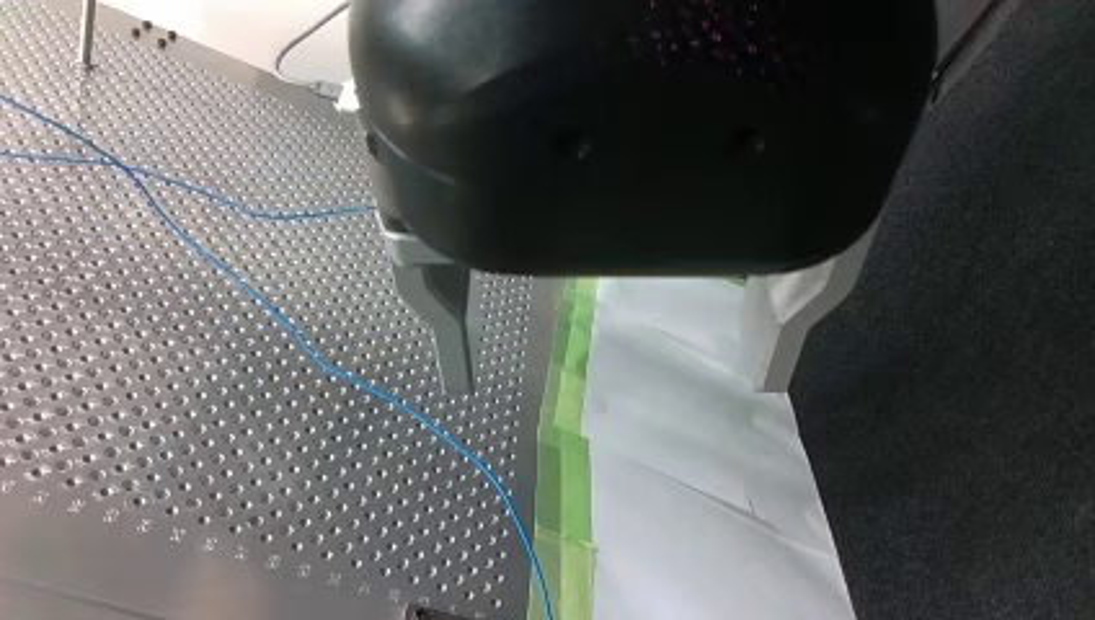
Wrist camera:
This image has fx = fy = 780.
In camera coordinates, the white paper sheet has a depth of 745 mm.
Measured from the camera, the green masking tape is 615 mm away.
